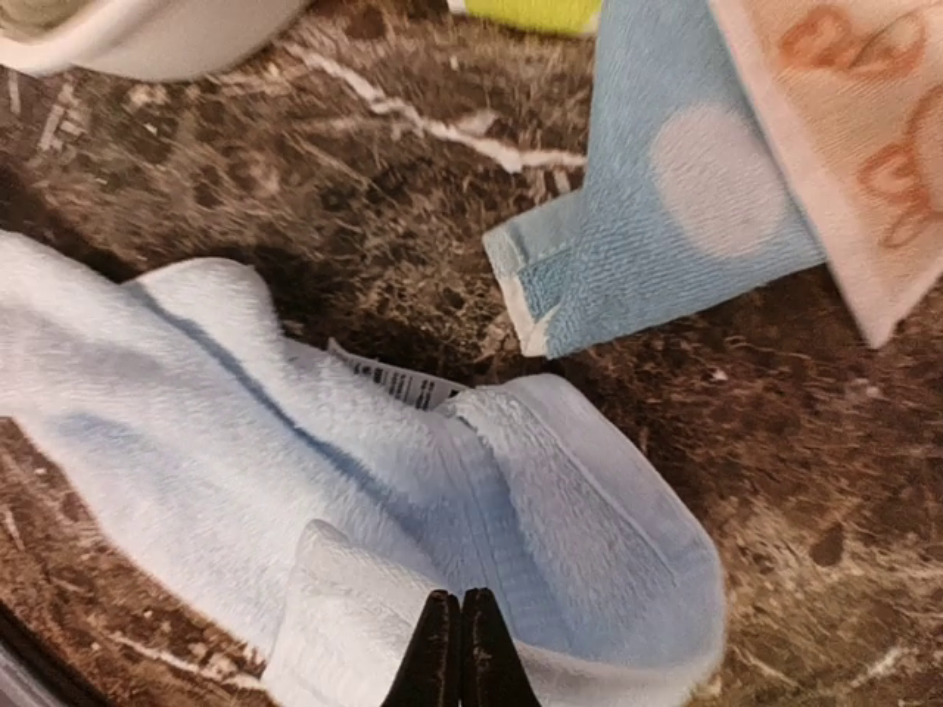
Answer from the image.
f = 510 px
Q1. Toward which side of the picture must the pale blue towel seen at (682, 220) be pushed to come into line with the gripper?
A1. left

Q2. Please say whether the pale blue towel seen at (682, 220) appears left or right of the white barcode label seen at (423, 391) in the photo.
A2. right

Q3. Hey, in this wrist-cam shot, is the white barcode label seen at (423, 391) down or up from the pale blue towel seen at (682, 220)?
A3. down

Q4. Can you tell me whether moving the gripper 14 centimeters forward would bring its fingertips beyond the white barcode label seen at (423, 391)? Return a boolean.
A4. True

